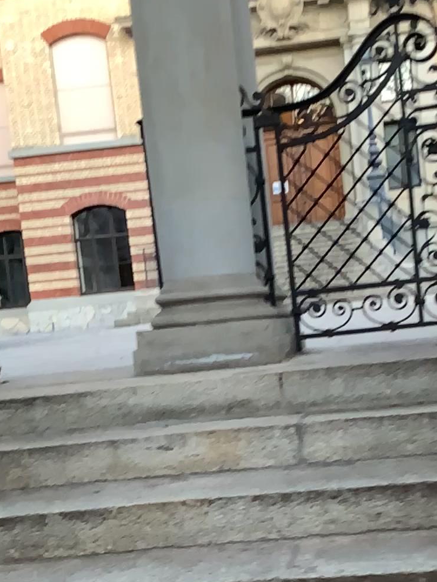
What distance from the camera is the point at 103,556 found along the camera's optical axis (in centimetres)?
239

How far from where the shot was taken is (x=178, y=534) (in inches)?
95.1

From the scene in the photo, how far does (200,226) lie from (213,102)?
48 cm

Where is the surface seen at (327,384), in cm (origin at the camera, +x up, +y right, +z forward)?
(-31, 37, 310)

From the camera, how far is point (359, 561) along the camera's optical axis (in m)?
2.15

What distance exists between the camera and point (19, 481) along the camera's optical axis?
9.31 feet

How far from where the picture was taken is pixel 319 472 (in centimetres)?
257

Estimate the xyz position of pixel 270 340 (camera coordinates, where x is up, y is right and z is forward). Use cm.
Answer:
(-19, 20, 361)

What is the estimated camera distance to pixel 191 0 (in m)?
3.68

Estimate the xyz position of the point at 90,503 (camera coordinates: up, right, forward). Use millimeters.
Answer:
(-591, -357, 2598)

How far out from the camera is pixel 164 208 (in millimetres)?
3672

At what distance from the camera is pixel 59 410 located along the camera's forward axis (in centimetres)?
322

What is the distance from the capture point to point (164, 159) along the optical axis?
3.66 m
